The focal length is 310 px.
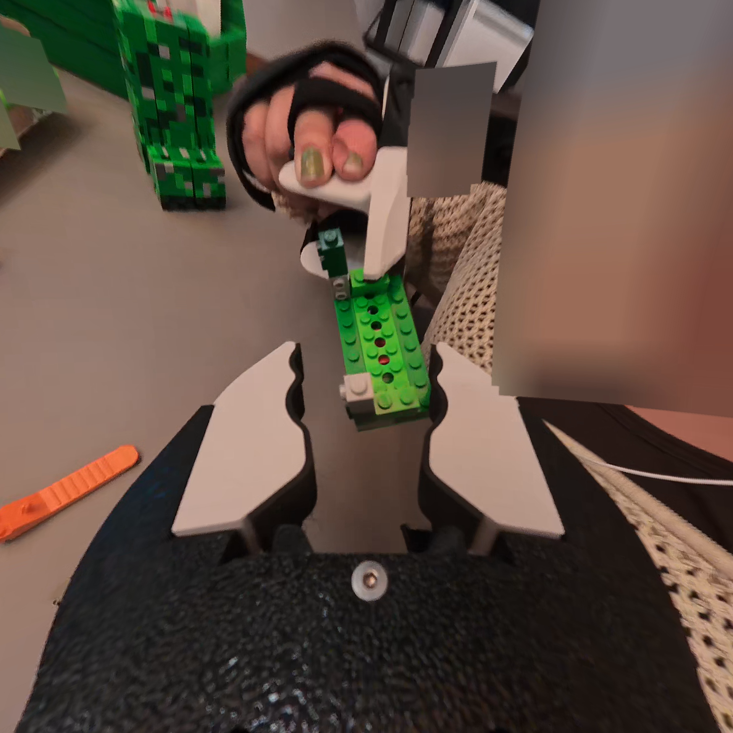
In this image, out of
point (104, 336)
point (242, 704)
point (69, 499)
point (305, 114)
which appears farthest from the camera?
point (104, 336)

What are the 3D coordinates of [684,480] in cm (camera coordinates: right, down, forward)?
(17.0, 6.1, 16.5)

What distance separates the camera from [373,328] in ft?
0.438

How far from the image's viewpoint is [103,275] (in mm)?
273

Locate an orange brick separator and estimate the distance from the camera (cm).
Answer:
(67, 488), 18.6 cm

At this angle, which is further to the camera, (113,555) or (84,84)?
(84,84)

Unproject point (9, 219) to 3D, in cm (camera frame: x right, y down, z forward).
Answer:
(-31.2, -12.8, 26.9)

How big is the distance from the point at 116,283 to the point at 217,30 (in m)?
0.461

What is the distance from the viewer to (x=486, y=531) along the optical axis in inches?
2.48

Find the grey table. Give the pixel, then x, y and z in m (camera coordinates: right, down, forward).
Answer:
(119, 317), at (-0.207, -0.041, 0.258)

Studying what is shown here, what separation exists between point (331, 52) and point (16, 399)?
28.6 cm

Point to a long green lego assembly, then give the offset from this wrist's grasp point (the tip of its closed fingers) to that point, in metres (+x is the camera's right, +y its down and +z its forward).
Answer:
(380,349), offset (0.005, 0.002, -0.019)

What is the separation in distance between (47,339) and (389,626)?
1.016 ft

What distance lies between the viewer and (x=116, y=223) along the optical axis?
306mm

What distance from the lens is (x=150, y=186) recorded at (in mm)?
349

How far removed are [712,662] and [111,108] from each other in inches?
28.03

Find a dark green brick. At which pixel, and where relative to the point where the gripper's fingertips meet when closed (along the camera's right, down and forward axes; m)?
(332, 254), offset (-0.014, -0.035, -0.024)

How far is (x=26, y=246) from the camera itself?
0.262 meters

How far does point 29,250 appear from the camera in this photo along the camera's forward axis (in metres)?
0.260

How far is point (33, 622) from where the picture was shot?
0.158 meters

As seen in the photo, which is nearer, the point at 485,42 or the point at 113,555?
the point at 113,555
